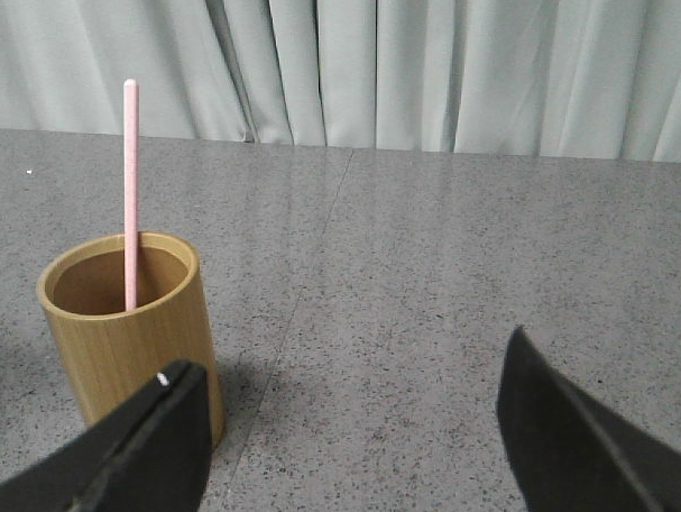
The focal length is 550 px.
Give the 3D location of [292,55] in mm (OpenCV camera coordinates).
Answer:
(-64, -264, 726)

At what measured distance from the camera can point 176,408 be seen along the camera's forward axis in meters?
0.097

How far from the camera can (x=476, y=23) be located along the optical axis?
67.1cm

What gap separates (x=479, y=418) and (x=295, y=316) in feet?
0.561

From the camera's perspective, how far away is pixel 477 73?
27.70 inches

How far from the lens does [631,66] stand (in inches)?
26.36

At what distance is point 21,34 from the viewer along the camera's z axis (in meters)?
0.779

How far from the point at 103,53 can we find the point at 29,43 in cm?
11.7

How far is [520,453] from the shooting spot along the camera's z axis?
0.342 feet

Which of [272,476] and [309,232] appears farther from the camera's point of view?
[309,232]

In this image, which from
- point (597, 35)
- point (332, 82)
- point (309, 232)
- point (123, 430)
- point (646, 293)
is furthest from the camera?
point (332, 82)

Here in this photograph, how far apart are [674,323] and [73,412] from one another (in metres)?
0.465

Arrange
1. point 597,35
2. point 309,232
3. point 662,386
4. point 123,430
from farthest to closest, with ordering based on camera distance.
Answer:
point 597,35
point 309,232
point 662,386
point 123,430

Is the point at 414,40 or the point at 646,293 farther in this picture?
the point at 414,40

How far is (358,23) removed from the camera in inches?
27.07

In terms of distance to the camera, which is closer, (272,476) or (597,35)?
(272,476)

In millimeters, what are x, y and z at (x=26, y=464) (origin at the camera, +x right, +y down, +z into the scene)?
(-195, 129, 349)

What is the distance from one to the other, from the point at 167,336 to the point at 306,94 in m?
0.534

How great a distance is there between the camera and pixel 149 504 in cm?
8.8

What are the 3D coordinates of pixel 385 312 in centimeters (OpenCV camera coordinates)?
(3.8, 4.8, 47.3)

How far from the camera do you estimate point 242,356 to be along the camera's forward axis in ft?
1.409

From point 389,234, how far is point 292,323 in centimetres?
17.1

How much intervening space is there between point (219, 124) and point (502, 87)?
397 millimetres
